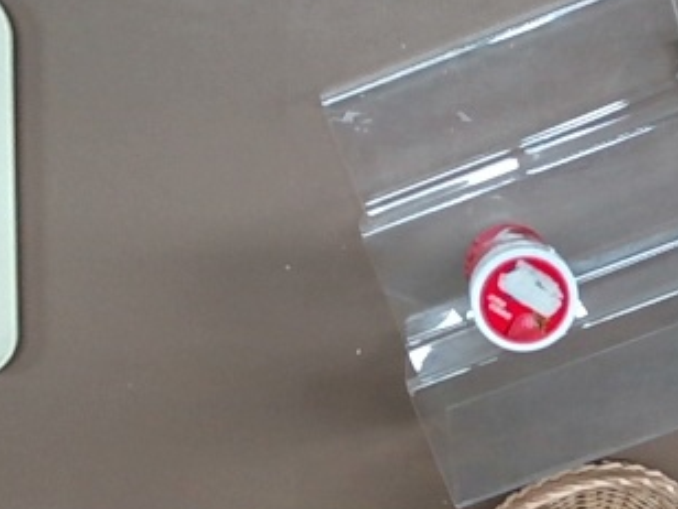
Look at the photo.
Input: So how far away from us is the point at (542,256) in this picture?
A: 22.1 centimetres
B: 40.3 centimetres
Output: B
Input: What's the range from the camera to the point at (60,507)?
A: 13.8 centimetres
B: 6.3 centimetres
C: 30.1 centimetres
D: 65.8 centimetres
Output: D
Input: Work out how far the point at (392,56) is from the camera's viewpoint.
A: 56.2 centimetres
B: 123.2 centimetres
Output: A
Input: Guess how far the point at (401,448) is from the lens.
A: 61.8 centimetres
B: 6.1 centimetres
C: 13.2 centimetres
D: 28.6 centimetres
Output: A
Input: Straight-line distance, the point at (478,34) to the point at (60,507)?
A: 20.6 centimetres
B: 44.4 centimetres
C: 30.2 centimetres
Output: B
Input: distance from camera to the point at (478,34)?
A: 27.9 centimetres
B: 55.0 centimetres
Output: B
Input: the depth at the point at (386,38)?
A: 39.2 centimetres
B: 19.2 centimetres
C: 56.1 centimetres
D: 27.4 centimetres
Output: C
